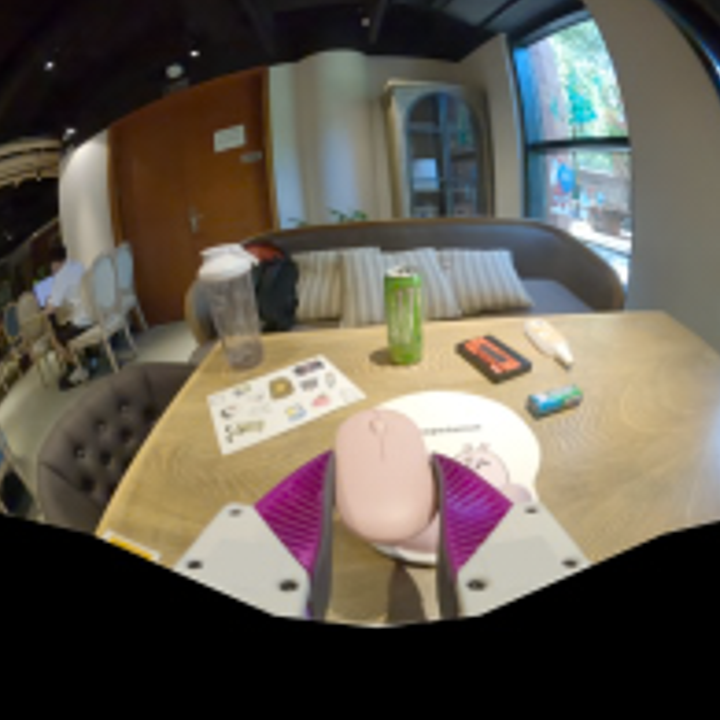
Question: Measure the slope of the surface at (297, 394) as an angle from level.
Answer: 0°.

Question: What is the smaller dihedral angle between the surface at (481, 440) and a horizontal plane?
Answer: 1°.

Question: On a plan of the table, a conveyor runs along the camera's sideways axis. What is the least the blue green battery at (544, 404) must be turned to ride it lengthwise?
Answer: 0°.

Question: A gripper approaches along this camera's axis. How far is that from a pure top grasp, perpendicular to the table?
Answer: 59°.

